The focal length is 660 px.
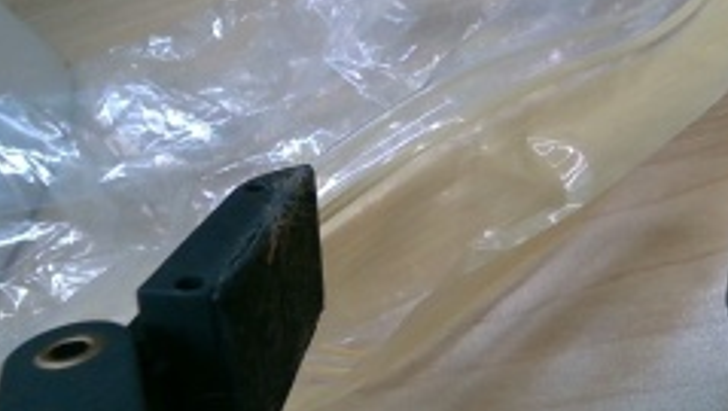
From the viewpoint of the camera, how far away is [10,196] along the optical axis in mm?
234

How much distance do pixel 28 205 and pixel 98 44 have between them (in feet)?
0.329

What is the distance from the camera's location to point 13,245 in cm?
22.8

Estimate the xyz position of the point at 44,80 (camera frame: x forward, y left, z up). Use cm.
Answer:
(26.9, 11.8, 4.7)

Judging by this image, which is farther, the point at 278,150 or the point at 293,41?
the point at 293,41

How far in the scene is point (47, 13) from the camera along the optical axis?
1.151 ft

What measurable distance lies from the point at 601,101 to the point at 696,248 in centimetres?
3.6

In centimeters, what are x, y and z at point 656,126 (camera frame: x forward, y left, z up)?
(12.5, -5.8, 1.6)

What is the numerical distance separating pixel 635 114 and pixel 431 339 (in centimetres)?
6.6

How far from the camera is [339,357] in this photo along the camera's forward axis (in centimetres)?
14.8

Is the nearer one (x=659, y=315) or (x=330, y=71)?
(x=659, y=315)

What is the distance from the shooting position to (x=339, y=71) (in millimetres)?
210

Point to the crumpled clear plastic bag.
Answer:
[440, 114]

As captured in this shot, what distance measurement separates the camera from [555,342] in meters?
0.133

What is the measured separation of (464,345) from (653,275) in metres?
0.043

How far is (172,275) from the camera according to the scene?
7.9 centimetres

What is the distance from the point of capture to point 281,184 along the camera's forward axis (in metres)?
0.100

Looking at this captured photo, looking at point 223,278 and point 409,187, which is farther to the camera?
point 409,187
